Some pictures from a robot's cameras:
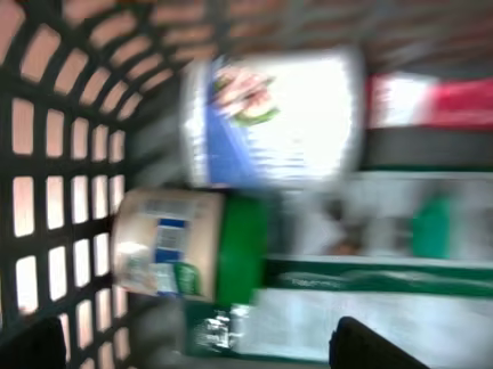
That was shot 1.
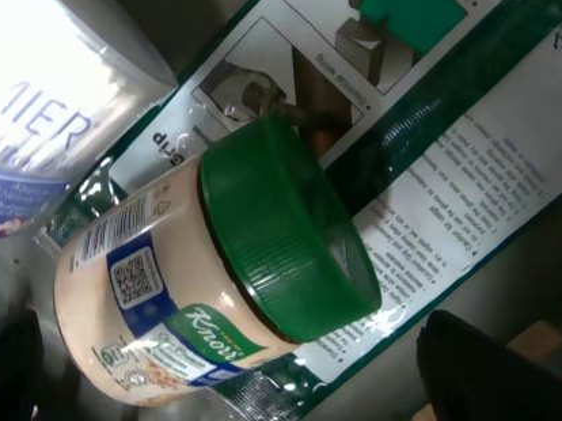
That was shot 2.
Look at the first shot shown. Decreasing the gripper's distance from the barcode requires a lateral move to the left.
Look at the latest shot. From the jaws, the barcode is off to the left as seen in the photo.
